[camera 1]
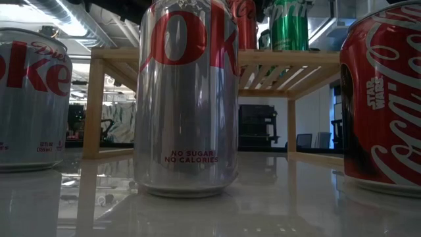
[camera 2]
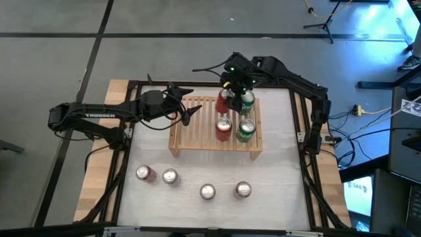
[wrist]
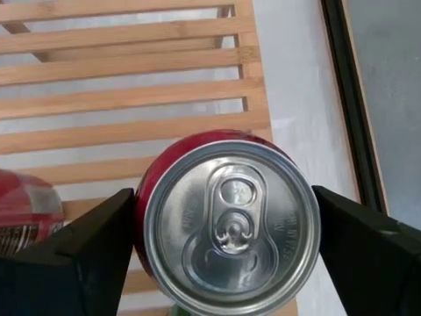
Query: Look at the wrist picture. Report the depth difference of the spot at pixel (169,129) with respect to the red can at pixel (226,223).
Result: 13.0 cm.
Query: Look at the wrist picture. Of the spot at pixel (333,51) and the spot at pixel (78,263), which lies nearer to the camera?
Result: The spot at pixel (78,263).
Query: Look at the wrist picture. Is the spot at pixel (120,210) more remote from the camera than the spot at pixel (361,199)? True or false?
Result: False.
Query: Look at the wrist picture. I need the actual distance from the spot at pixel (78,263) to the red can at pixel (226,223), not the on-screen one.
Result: 4.6 cm.
